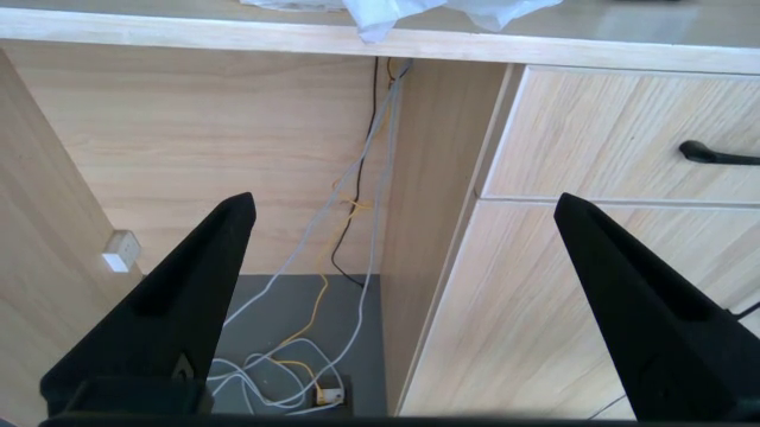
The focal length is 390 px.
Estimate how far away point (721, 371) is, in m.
0.070
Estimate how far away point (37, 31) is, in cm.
24.6
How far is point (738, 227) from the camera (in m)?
0.421
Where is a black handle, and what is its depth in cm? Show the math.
Position in the image: (695, 150)
Opposite edges: (679, 147), (747, 164)
Size in pixels = √((747 − 679)² + (164 − 147)²) = 70 px
Actual size ≈ 5.9 cm
Depth = focal length × actual size ÷ size in pixels = 390 × 5.9 ÷ 70 = 32.9 cm
